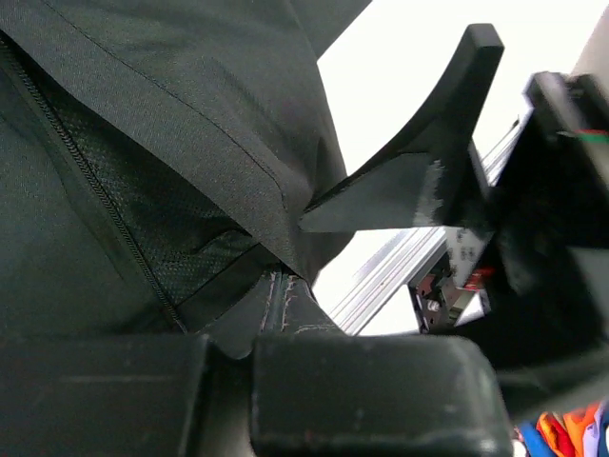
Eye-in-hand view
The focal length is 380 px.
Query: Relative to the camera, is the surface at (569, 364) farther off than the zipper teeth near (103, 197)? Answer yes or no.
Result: no
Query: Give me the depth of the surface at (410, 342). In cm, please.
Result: 3.4 centimetres
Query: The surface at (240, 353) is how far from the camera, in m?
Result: 0.064 metres
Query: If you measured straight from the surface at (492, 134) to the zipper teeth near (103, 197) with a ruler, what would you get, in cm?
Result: 46.4 centimetres
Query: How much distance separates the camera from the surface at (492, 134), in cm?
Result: 47.7 centimetres
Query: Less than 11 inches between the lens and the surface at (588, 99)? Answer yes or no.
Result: yes
